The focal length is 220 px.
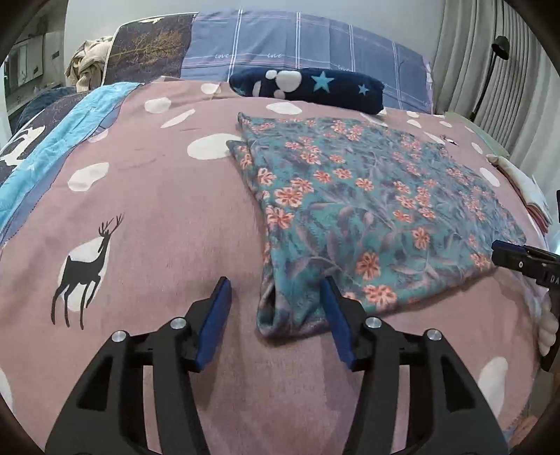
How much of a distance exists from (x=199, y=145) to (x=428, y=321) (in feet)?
0.910

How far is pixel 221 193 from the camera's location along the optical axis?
0.563 ft

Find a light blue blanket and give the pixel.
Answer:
[70, 126]

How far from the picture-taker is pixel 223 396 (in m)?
0.078

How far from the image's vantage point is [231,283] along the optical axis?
12.0 cm

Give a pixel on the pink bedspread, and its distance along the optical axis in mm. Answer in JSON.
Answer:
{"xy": [158, 228], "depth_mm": 144}

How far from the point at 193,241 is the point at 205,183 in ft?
0.210

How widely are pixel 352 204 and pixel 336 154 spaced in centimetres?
8.5

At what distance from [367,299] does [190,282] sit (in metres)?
0.103

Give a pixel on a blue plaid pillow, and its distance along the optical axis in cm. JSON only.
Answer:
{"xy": [298, 46], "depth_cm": 78.0}

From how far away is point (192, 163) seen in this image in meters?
0.203

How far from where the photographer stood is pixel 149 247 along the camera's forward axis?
131 mm

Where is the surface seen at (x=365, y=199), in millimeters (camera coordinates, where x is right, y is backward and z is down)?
(71, -163, -23)

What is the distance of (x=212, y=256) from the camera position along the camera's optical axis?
13.1 centimetres

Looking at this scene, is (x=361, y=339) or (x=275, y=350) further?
(x=275, y=350)

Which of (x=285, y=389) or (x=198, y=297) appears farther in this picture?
(x=198, y=297)

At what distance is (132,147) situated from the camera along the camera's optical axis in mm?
255

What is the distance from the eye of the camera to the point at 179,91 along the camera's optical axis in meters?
0.475

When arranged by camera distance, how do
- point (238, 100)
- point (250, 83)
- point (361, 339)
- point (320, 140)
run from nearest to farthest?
1. point (361, 339)
2. point (320, 140)
3. point (238, 100)
4. point (250, 83)

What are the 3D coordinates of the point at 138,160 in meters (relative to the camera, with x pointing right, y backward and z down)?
(-0.173, -0.217, -0.083)
